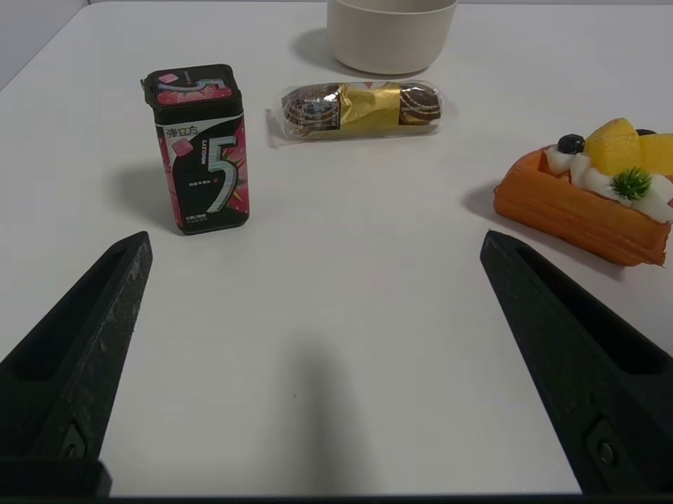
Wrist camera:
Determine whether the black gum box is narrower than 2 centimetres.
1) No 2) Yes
1) No
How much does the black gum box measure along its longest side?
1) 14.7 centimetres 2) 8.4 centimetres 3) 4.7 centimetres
2) 8.4 centimetres
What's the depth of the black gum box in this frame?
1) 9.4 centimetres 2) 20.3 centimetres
2) 20.3 centimetres
